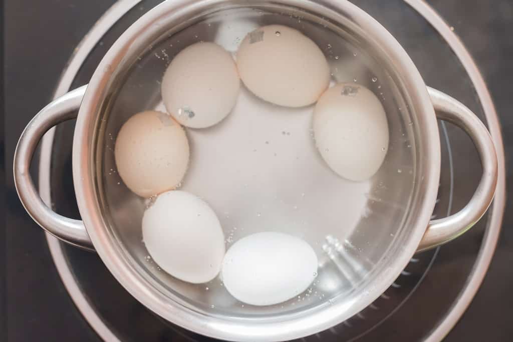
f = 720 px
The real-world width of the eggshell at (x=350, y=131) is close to 4.3 cm.
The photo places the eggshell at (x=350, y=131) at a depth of 41.9 cm.
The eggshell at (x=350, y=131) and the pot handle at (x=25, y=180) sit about 18.3 cm from each other.
